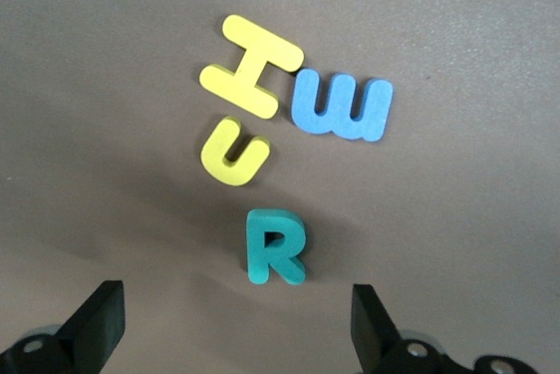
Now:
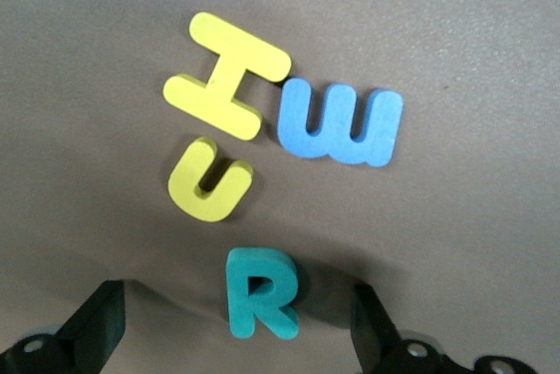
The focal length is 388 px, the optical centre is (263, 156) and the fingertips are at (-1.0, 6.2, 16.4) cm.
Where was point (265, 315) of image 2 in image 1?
[277, 265]
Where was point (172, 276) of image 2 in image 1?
[201, 231]
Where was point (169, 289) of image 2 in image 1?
[198, 242]
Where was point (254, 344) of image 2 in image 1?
[267, 288]
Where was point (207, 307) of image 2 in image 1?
[229, 256]
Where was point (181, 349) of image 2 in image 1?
[206, 293]
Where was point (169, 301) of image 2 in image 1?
[197, 252]
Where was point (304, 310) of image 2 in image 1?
[309, 261]
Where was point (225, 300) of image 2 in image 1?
[245, 252]
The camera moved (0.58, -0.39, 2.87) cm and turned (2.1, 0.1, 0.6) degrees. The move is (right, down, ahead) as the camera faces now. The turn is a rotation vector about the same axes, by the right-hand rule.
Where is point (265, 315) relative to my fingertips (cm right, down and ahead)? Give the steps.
In image 1: (277, 265)
Lens distortion: small
Without the rotation = (277, 265) rotated by (-2.1, -0.1, -0.6) degrees = (278, 280)
Shift in y = 280 - 315 = -35 px
Pixels from centre = 280 - 156 = 124 px
Depth = (focal length * move down - pixels from centre * move ahead) / shift = (388 * (-0.39) - 124 * 2.87) / (-35) = (-151.32 - 355.88) / (-35) = -507.2 / (-35) = 14.5 cm
Right of the camera = (x - centre x) * depth / focal length = (265 - 263) * 14.5 / 388 = 0.1 cm
Down from the camera = (y - centre y) * depth / focal length = (315 - 156) * 14.5 / 388 = 5.9 cm
Offset = (right, down, depth) - fingertips = (0.1, 5.9, 14.5) - (-1.0, 6.2, 16.4) = (1.1, -0.3, -1.9) cm
If I closed now, would that point be between the fingertips? yes
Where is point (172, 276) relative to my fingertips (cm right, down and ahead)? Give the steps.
In image 1: (201, 231)
Lens distortion: small
Without the rotation = (201, 231) rotated by (-2.1, -0.1, -0.6) degrees = (201, 247)
Shift in x = 201 - 172 = 29 px
Pixels from centre = 201 - 263 = -62 px
Depth = (focal length * move right - pixels from centre * move ahead) / shift = (388 * 0.58 - (-62) * 2.87) / 29 = (225.04 - (-177.94)) / 29 = 402.98 / 29 = 13.9 cm
Right of the camera = (x - centre x) * depth / focal length = (172 - 263) * 13.9 / 388 = -3.3 cm
Down from the camera = (y - centre y) * depth / focal length = (276 - 156) * 13.9 / 388 = 4.3 cm
Offset = (right, down, depth) - fingertips = (-3.3, 4.3, 13.9) - (-1.0, 6.2, 16.4) = (-2.3, -1.9, -2.5) cm
If I closed now, would that point be between the fingertips? no
